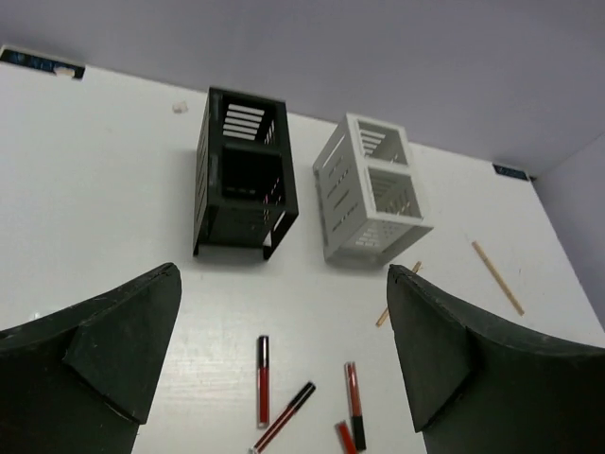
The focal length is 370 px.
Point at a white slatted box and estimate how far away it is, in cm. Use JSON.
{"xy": [372, 202], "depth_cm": 48.5}
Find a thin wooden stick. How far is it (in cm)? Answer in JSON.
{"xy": [475, 245], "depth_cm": 71.3}
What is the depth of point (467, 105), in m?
0.732
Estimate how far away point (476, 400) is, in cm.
7.5
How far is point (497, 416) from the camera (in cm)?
6.9
